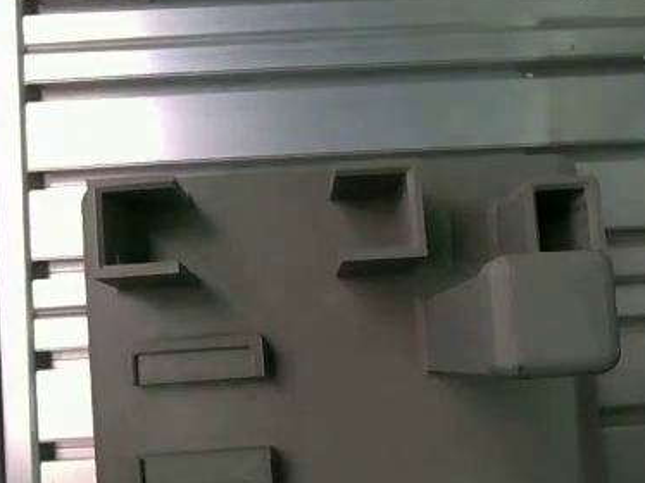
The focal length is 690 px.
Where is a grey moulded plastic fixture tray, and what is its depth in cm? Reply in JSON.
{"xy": [309, 330], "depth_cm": 29.2}
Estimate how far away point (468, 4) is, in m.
0.307
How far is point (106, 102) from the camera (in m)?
0.303
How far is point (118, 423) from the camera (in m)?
0.290
